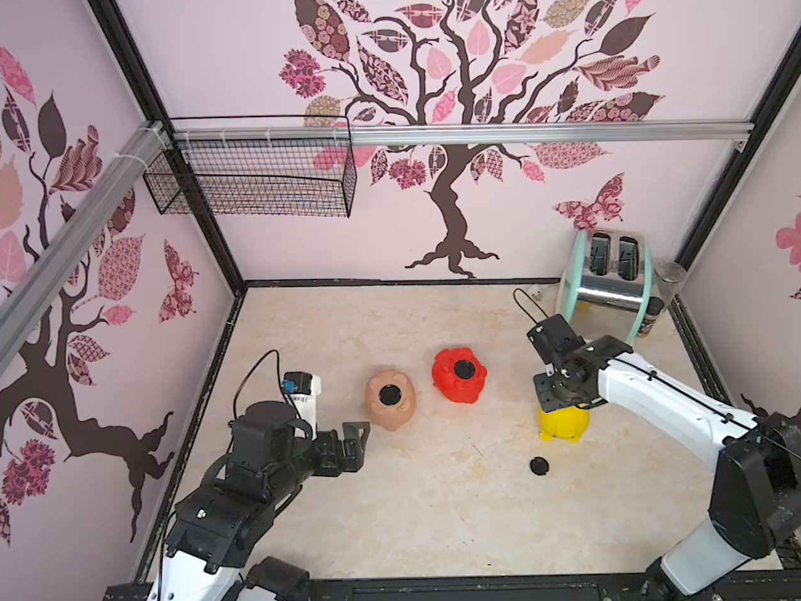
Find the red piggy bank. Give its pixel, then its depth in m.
(444, 378), 0.939 m
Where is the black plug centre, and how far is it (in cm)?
(464, 369), 95.2 cm
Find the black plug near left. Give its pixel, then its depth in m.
(390, 395), 0.911 m
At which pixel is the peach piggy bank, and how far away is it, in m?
(386, 416), 0.911 m
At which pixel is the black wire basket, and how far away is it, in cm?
(305, 164), 96.0 cm
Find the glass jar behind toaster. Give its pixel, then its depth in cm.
(670, 277), 104.3 cm
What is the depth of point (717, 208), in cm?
107.9
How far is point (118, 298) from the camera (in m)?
0.815
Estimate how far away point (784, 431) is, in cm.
46.5
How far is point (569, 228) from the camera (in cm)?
117.2
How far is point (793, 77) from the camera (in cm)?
85.2
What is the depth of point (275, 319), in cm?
117.0
